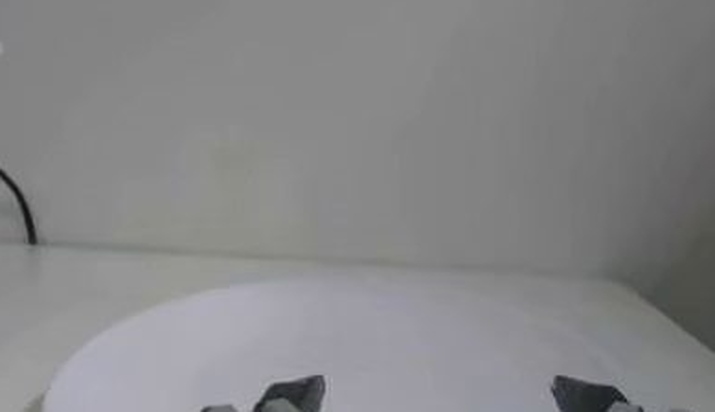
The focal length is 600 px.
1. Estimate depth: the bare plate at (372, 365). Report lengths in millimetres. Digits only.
403
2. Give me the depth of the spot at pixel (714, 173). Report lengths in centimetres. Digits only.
61.8
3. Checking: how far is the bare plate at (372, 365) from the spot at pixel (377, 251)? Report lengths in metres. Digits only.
0.255
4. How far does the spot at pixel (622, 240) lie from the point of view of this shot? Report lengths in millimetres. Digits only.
637
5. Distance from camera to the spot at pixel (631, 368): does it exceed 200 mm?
yes
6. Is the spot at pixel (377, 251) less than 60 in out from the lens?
yes
